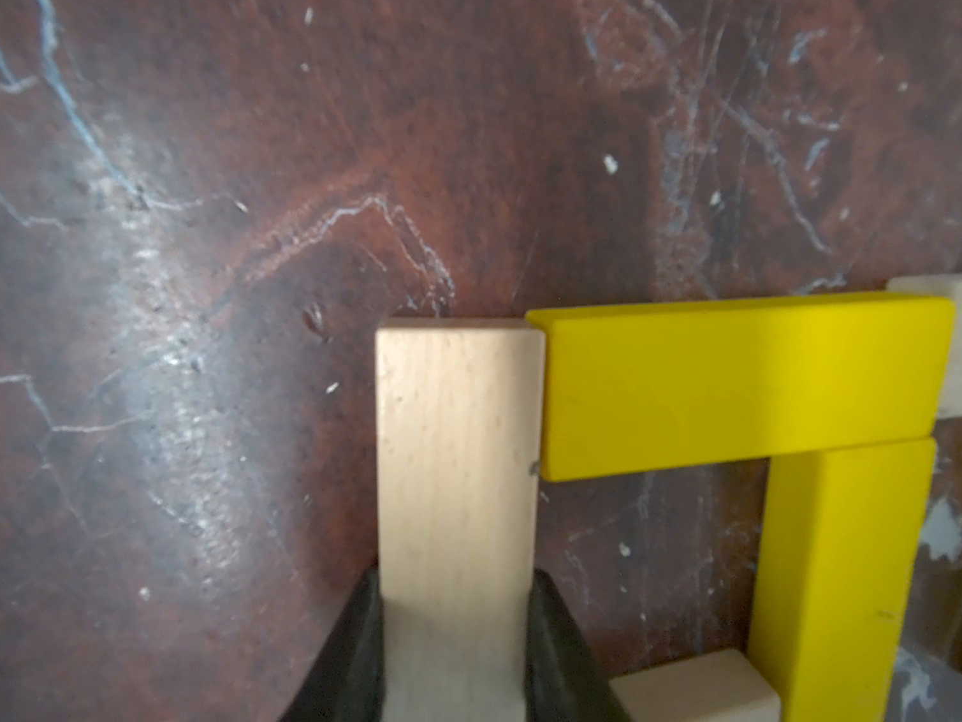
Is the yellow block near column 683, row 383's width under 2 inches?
Yes
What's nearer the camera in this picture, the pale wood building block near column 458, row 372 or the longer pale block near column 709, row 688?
The pale wood building block
